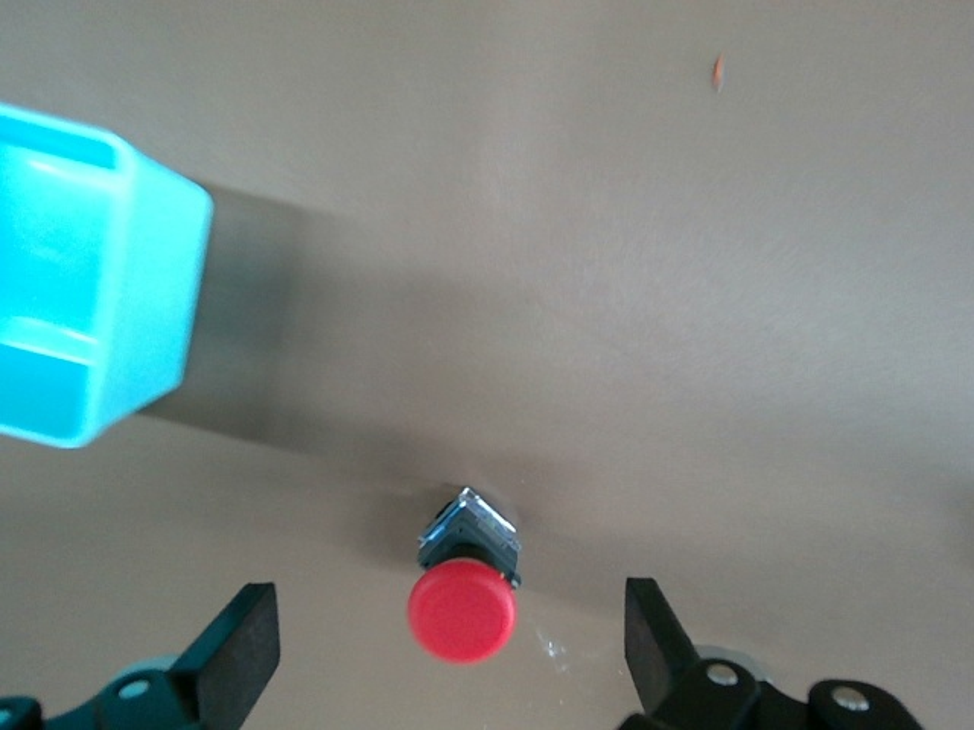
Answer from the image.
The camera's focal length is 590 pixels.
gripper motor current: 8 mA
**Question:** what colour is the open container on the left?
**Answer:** It's bright light blue.

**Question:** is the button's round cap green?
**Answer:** no, it's pinkish red

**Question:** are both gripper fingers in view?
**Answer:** yes, both are

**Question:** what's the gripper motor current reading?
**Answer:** 8 mA

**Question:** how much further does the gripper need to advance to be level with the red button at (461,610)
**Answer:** 4.0 centimetres

